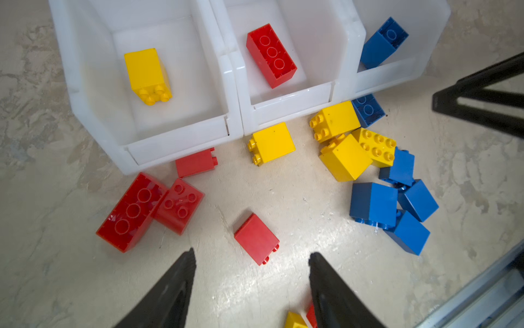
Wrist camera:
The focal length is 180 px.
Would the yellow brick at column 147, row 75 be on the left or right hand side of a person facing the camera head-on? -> right
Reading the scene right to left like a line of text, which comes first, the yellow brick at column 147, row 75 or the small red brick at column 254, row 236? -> the small red brick
